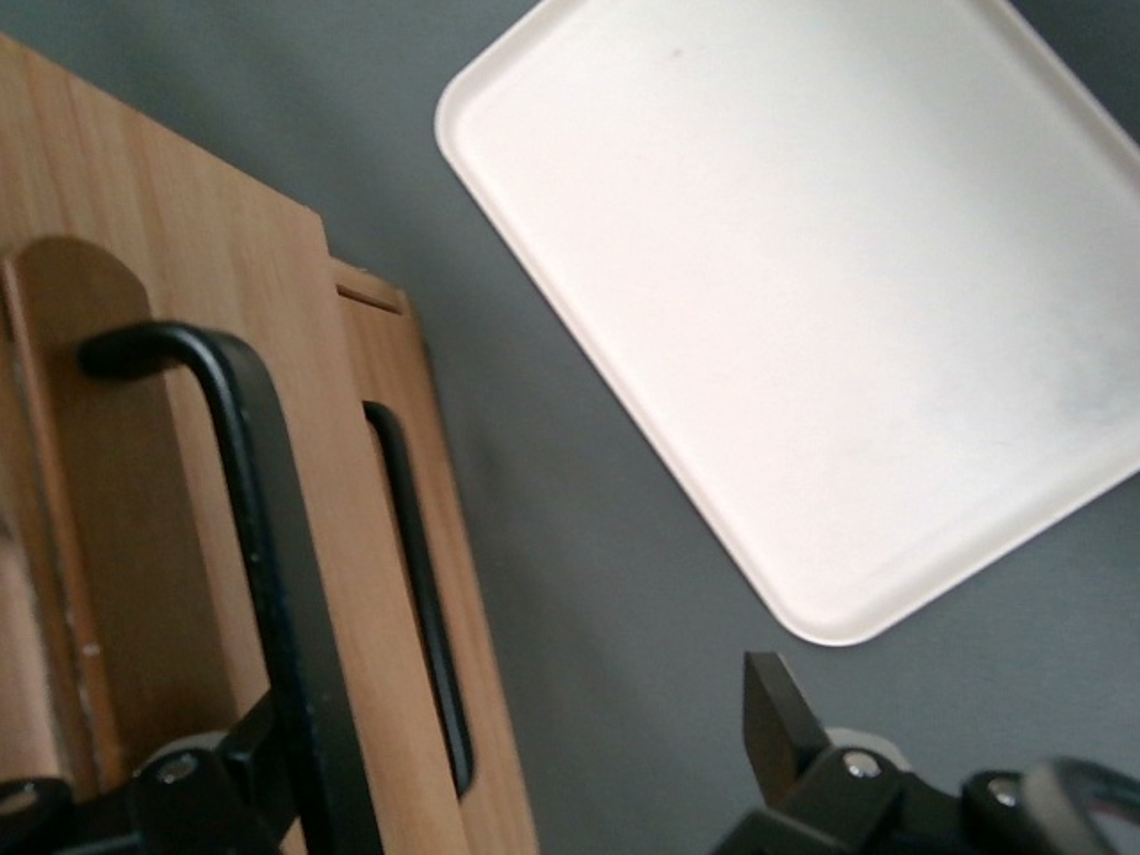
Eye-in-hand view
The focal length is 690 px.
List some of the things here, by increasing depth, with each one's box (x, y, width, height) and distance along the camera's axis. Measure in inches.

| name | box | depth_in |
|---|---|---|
| wooden cabinet | [0, 37, 536, 816] | 5.2 |
| white tray | [436, 0, 704, 645] | 14.1 |

